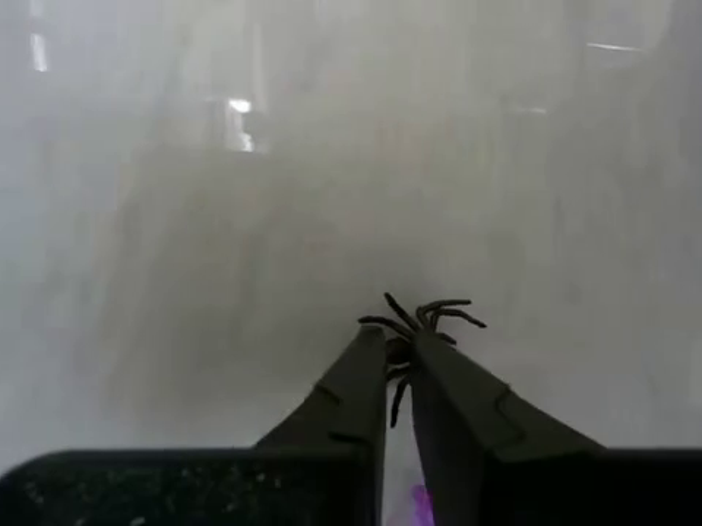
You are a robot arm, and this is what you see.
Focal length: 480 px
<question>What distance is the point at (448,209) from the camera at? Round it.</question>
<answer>10 centimetres</answer>
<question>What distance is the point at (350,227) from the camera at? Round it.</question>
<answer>9 centimetres</answer>
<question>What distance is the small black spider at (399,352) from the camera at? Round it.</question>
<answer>10 centimetres</answer>
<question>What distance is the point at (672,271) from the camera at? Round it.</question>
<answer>12 centimetres</answer>
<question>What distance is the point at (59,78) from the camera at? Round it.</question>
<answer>7 centimetres</answer>
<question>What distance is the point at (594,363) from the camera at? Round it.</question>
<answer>12 centimetres</answer>
